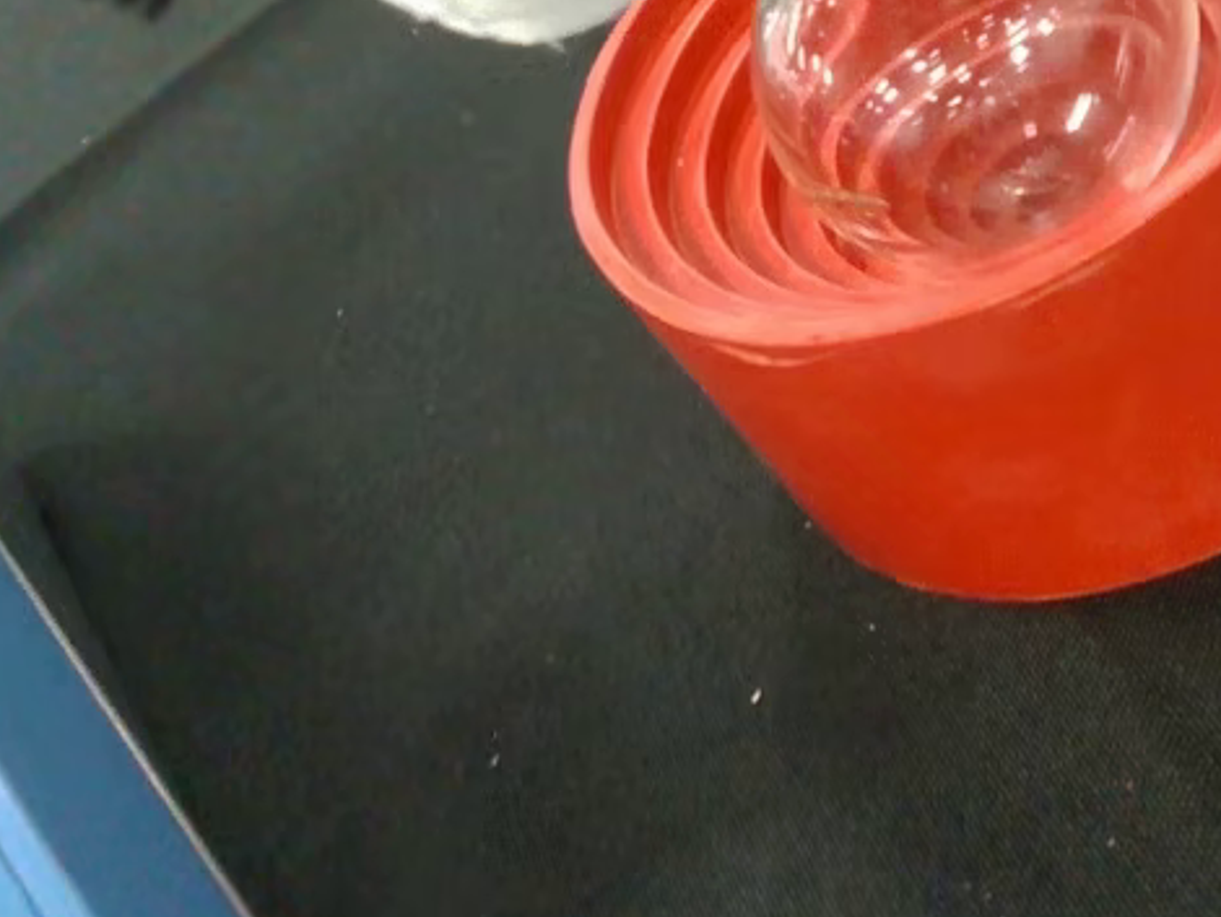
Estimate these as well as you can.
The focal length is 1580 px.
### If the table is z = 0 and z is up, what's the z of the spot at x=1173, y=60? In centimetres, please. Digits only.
4.2

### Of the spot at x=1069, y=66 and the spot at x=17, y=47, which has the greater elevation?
spot at x=1069, y=66

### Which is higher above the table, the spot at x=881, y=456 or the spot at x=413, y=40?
spot at x=881, y=456

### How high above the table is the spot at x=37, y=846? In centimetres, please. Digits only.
5.6

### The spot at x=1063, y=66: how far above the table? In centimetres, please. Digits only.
4.8

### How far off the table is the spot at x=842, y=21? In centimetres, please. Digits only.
5.8

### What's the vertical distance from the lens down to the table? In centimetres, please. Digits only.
14.9

